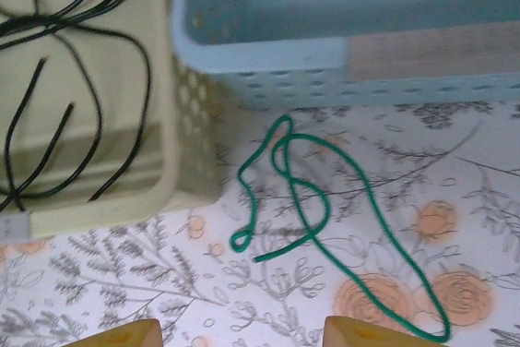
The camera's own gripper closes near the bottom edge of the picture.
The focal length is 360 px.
Q1. Tell me if the tool tip is pointed at the pale yellow basket at (171, 175) with no more than 1.9 cm of miss. Answer yes or no.
A1. No.

Q2. How far past the fingertips, in the pointing direction, is the light blue basket at (265, 15)? Answer in cm. No need to be exact. Answer in a sentence.
A2. I'd say 17 cm.

Q3. Operator question: is the light blue basket at (265, 15) on the right of the gripper? Answer yes or no.
A3. Yes.

Q4. What's the end-effector-frame vertical offset between the gripper's line and the light blue basket at (265, 15)? Answer in cm. No need to be exact. Answer in a sentence.
A4. Offset is 8 cm up.

Q5. Report the depth value at the pale yellow basket at (171, 175). Answer in cm. No need to be exact. Tell me briefly.
A5. Maybe 13 cm.

